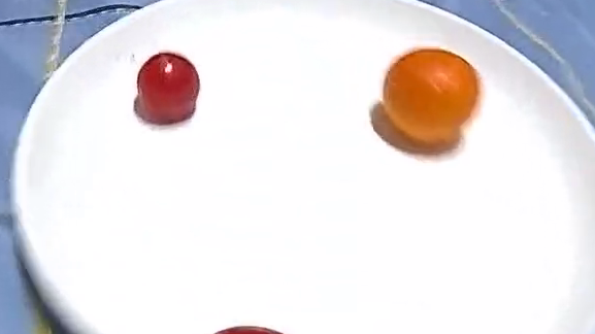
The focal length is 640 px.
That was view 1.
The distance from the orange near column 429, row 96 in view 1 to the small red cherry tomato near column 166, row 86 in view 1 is 11.7cm.
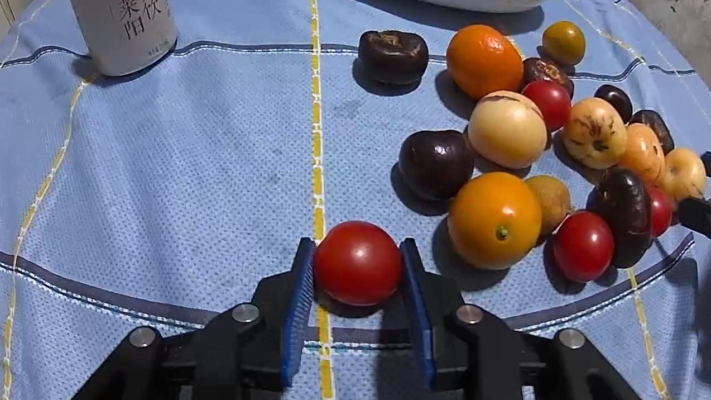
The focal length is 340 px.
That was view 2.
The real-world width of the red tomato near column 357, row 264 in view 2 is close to 2.9cm.
